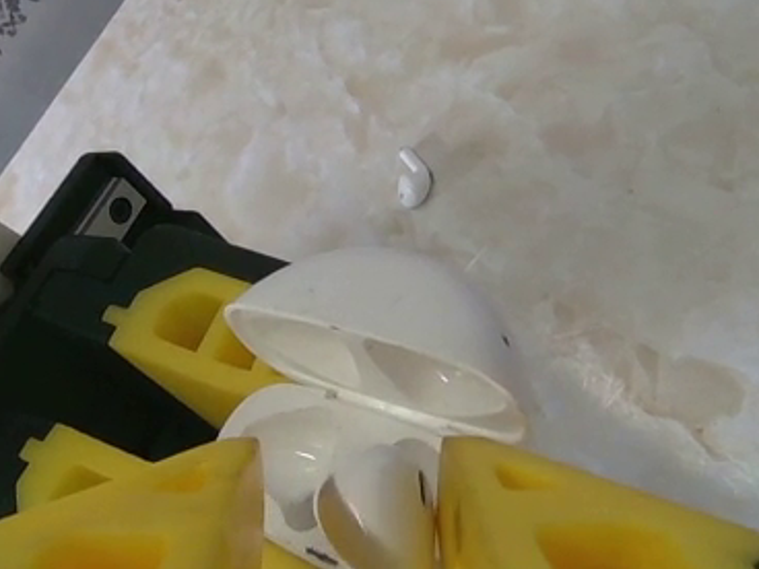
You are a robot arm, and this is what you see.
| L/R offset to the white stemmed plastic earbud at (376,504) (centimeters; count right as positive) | 0.2 |
